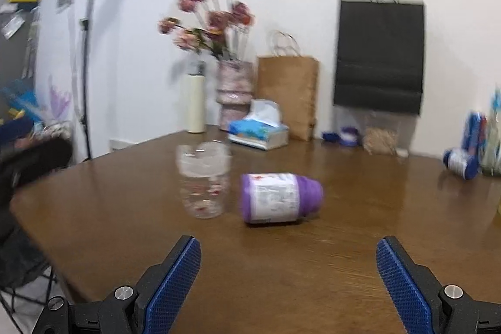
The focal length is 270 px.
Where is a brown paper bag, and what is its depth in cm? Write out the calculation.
Position in the image: (288, 94)
Opposite edges: (254, 95), (317, 99)
Span in pixels = sqrt((317 - 254)**2 + (99 - 95)**2) = 63 px
Physical span ~ 21.0 cm
Distance = focal length * physical span / span in pixels = 270 * 21.0 / 63 = 90.0 cm
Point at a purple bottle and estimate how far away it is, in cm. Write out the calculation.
Position in the image: (280, 198)
Opposite edges: (240, 200), (323, 197)
Span in pixels = sqrt((323 - 240)**2 + (200 - 197)**2) = 83 px
Physical span ~ 10.6 cm
Distance = focal length * physical span / span in pixels = 270 * 10.6 / 83 = 34.5 cm
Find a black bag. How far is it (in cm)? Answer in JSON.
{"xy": [378, 53], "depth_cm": 64.0}
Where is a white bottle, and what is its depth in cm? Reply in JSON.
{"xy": [195, 103], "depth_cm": 80.5}
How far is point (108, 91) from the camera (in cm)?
119.9
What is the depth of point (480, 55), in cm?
63.0
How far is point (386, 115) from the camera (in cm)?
70.1
